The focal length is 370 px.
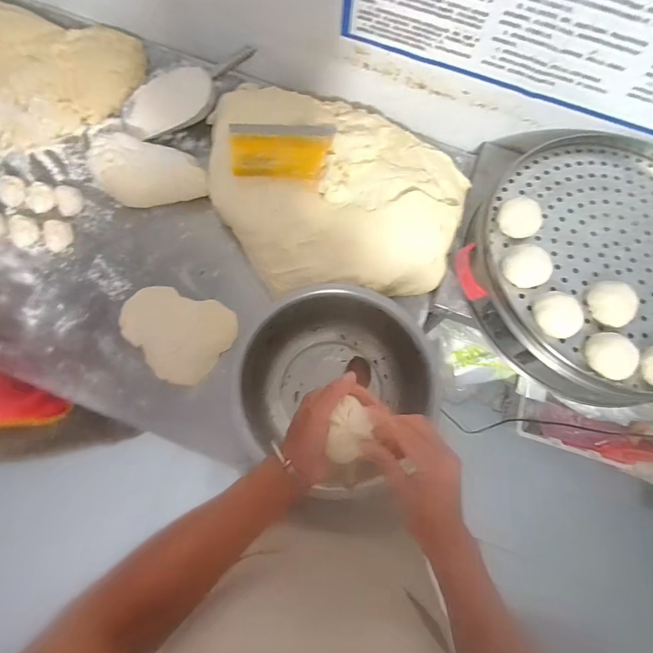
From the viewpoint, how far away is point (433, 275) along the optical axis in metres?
0.693

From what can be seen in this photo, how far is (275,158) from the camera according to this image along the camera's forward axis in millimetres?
669

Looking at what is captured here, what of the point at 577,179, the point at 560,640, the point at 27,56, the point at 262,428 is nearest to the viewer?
the point at 262,428

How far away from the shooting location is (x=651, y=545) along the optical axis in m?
1.259

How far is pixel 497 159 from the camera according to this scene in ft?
2.428

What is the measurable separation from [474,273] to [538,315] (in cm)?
11.9

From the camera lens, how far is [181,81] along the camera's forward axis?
0.783 m

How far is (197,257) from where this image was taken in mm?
726

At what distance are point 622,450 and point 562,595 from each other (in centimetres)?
66.5

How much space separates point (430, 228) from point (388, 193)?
98 mm

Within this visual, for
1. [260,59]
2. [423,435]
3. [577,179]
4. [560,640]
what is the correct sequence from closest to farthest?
[423,435]
[577,179]
[260,59]
[560,640]

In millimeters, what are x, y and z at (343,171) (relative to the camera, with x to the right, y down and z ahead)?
(30, -279, 662)

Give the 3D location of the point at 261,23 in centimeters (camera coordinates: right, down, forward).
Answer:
(-18.9, -88.6, 107.5)

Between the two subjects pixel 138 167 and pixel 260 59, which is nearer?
pixel 138 167

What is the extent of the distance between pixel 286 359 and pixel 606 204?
0.648m

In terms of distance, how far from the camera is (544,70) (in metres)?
0.635

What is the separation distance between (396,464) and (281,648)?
22.1cm

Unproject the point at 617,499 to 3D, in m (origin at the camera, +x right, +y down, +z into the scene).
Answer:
(1.023, 0.606, 1.291)

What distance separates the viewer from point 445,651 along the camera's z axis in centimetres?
35.0

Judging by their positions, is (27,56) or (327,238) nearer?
(327,238)

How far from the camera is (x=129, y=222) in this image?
73.2 cm

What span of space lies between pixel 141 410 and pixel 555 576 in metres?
1.568

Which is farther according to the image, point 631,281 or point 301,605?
point 631,281
